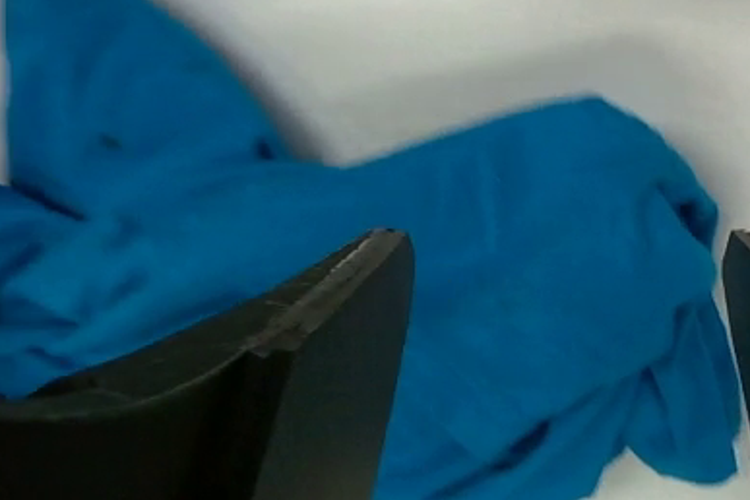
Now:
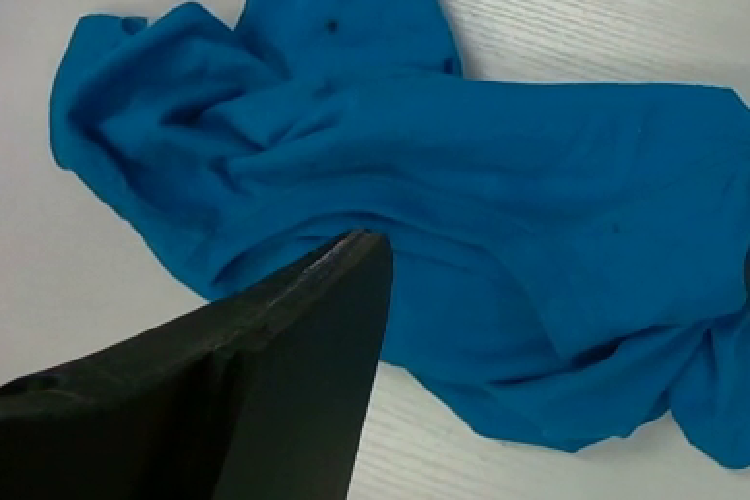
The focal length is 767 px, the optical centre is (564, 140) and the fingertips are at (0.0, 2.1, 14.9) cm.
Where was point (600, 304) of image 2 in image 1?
[511, 399]
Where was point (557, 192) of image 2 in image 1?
[428, 278]
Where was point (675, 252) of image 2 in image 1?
[578, 315]
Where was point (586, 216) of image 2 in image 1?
[468, 301]
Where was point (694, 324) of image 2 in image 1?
[624, 378]
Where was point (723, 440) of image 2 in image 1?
[693, 461]
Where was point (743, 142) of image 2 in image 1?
[620, 160]
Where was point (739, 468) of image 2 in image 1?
[717, 480]
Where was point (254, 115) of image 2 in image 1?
[54, 284]
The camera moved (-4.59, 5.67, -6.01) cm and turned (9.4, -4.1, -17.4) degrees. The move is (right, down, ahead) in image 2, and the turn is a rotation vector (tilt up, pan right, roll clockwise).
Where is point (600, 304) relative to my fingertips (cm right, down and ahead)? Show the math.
Match in image 1: (511, 399)
Lens distortion: small
Corrected for the turn = (511, 399) rotated by (-9.4, 4.1, 17.4) degrees = (464, 523)
Parallax in y = 523 − 304 = 219 px
Pixels from centre = 523 − 140 = 383 px
Depth = (focal length × move down − pixels from centre × move ahead) ÷ parallax = (767 × 5.67 − 383 × (-6.01)) ÷ 219 = (4348.89 − (-2301.83)) ÷ 219 = 6650.72 ÷ 219 = 30.4 cm
Right of the camera = (x − centre x) × depth ÷ focal length = (600 − 564) × 30.4 ÷ 767 = 1.4 cm
Down from the camera = (y − centre y) × depth ÷ focal length = (304 − 140) × 30.4 ÷ 767 = 6.5 cm
From the fingertips = (right, down, depth) − fingertips = (1.4, 6.5, 30.4) − (0.0, 2.1, 14.9) = (1.4, 4.4, 15.5) cm
If I closed now, would that point be between the fingertips? no
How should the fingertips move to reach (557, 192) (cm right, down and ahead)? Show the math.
Match in image 1: (428, 278)
Lens distortion: small
Corrected for the turn = (428, 278) rotated by (-9.4, 4.1, 17.4) degrees = (424, 368)
Parallax in y = 368 − 192 = 176 px
Pixels from centre = 368 − 140 = 228 px
Depth = (focal length × move down − pixels from centre × move ahead) ÷ parallax = (767 × 5.67 − 228 × (-6.01)) ÷ 176 = (4348.89 − (-1370.28)) ÷ 176 = 5719.17 ÷ 176 = 32.5 cm
Right of the camera = (x − centre x) × depth ÷ focal length = (557 − 564) × 32.5 ÷ 767 = -0.3 cm
Down from the camera = (y − centre y) × depth ÷ focal length = (192 − 140) × 32.5 ÷ 767 = 2.2 cm
From the fingertips = (right, down, depth) − fingertips = (-0.3, 2.2, 32.5) − (0.0, 2.1, 14.9) = (-0.3, 0.1, 17.6) cm
If I closed now, would that point be between the fingertips? no
